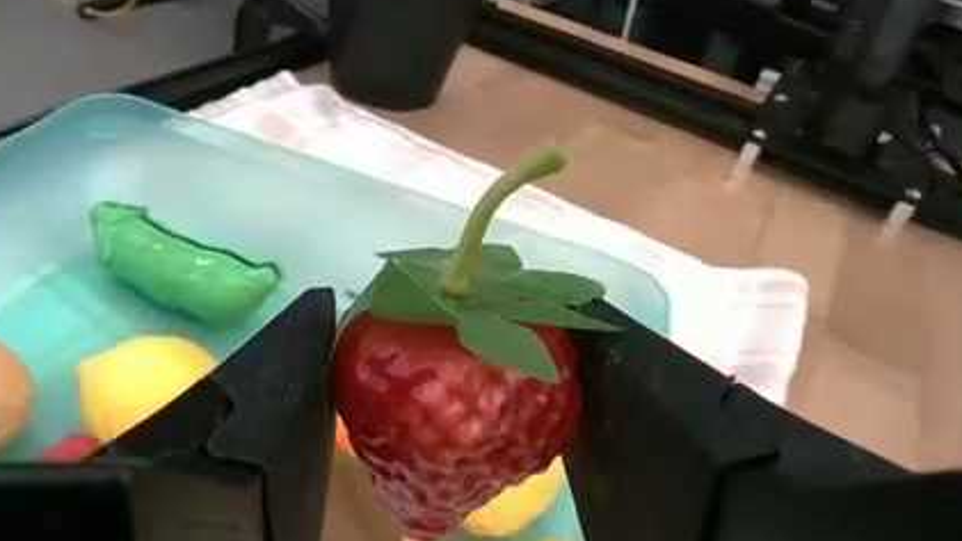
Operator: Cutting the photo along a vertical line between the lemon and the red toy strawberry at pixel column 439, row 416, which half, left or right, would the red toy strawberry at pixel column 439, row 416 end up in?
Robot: right
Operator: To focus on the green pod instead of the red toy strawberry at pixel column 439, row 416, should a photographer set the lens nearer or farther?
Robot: farther
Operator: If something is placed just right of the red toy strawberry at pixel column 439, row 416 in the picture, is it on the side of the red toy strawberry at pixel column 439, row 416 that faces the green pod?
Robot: no
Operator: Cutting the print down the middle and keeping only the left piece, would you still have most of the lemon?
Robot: yes
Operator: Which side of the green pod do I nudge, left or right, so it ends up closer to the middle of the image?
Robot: left
